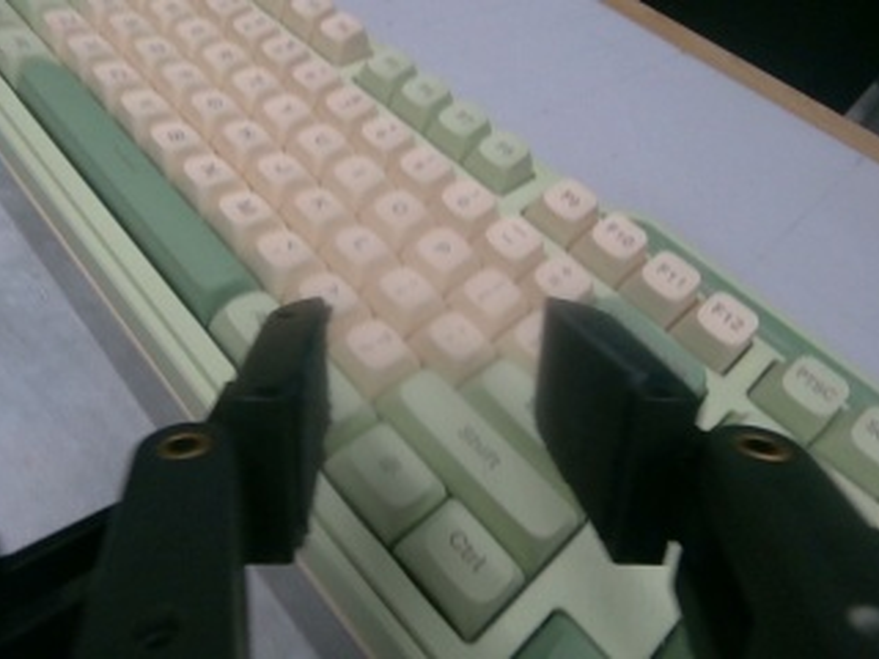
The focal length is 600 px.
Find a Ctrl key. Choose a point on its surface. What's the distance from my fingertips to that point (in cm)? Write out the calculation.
Where the fingertips would meet: pixel (433, 364), depth ≈ 11.2 cm
Ctrl key: pixel (465, 572), depth ≈ 11.7 cm
Ahead = object depth - fingertip depth = 11.7 - 11.2 = 0.5 cm
Right of the fingertips ≈ 0.7 cm
Down from the fingertips ≈ 4.1 cm
Straight-line distance = √(ahead² + right² + down²) = √(0.5² + 0.7² + 4.1²) = 4.2 cm
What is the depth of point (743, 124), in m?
0.33
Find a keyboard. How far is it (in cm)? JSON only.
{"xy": [256, 166], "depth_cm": 17.9}
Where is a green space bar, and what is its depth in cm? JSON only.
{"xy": [199, 267], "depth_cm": 15.3}
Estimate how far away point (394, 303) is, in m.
0.16
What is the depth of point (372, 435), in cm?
13.2
